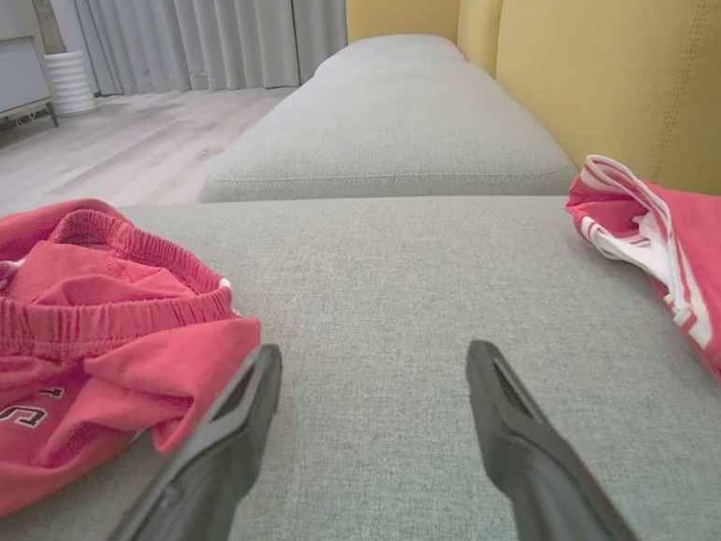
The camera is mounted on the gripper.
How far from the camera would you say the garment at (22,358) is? The garment at (22,358) sits about 17.5 cm away.
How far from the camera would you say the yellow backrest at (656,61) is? The yellow backrest at (656,61) sits about 52.8 cm away.
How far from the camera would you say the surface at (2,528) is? The surface at (2,528) sits about 16.3 cm away.
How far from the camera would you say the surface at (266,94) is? The surface at (266,94) sits about 346.3 cm away.
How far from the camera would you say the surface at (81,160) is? The surface at (81,160) sits about 216.0 cm away.
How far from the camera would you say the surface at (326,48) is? The surface at (326,48) sits about 361.9 cm away.
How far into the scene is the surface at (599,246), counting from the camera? Looks like 29.0 cm.
